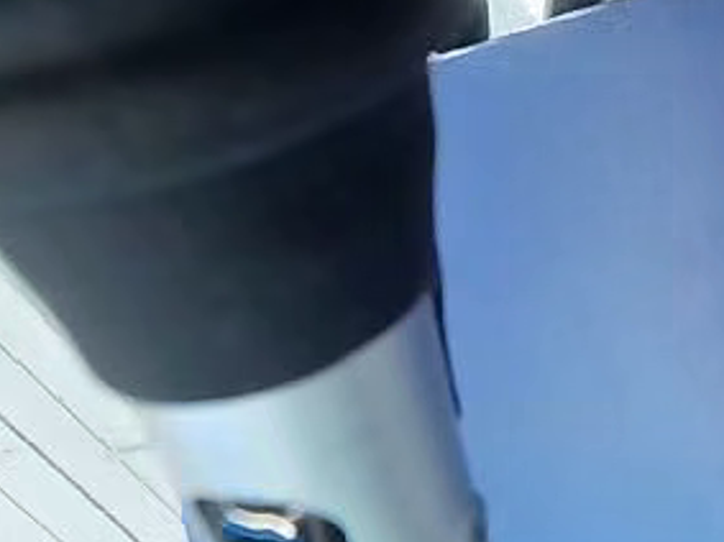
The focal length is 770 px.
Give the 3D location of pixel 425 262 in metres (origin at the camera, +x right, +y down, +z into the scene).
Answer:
(0.005, -0.001, 0.064)

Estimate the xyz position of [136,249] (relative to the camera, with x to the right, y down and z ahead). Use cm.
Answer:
(-1.5, -0.2, 5.8)

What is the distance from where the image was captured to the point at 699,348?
0.363 feet

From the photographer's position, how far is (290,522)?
0.219 feet

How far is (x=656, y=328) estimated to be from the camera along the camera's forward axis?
0.380 ft

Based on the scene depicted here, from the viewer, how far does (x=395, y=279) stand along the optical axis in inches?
2.34

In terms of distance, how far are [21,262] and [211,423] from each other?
0.019m

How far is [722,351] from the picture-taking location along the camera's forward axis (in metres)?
0.108

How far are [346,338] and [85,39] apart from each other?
2.8cm

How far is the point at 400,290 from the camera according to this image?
6.1 cm

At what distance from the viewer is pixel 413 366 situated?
0.214ft

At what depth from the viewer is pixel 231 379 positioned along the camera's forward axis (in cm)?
5.9

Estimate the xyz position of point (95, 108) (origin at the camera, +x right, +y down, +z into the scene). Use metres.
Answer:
(-0.018, -0.011, 0.057)

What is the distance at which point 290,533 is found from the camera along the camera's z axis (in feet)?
0.221

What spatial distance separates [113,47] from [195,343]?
22 mm
